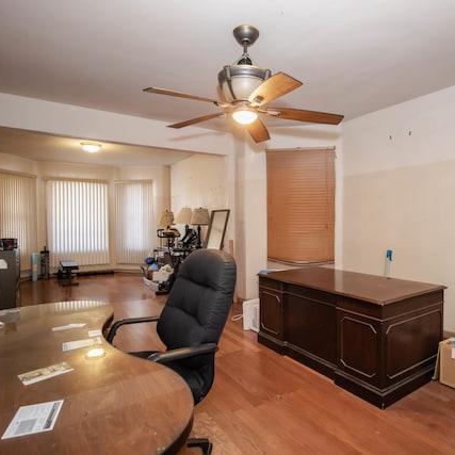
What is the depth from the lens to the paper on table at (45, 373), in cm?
116.9
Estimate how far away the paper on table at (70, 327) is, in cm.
168.2
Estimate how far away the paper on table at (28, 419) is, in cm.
89.7
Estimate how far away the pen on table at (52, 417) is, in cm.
90.4
